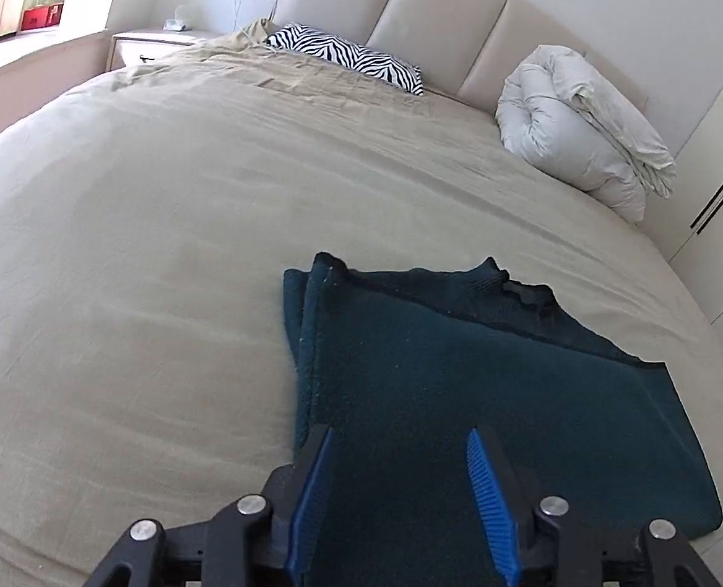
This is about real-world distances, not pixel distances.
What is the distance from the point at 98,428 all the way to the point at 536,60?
166.8cm

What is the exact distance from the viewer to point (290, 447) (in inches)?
7.64

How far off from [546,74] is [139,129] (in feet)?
4.376

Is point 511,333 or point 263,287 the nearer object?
point 263,287

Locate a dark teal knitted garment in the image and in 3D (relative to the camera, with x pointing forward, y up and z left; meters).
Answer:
(461,401), at (0.247, -0.074, -0.068)

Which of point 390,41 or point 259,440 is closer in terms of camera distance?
point 259,440

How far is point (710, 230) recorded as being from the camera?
4.678ft

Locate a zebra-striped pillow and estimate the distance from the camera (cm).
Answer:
(350, 54), 119.0 cm

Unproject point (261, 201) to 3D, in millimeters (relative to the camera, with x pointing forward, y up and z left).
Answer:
(357, 91, 99)

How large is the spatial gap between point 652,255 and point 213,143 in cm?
132.9

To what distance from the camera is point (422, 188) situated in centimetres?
54.3

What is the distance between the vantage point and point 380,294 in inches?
11.84

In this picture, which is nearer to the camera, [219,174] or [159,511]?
[159,511]

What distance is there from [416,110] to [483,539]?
1.158 meters

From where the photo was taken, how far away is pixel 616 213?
116.6cm

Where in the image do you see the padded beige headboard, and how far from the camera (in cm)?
[431, 10], 126.7 cm

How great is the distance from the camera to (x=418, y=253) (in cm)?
39.1

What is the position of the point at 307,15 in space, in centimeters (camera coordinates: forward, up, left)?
(129.6, 120.1, 26.0)

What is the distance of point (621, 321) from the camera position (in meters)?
0.500

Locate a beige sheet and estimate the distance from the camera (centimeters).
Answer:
(109, 252), 23.8 centimeters

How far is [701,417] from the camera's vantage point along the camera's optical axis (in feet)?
1.320

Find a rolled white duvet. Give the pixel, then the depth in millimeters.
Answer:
(578,134), 1006 millimeters
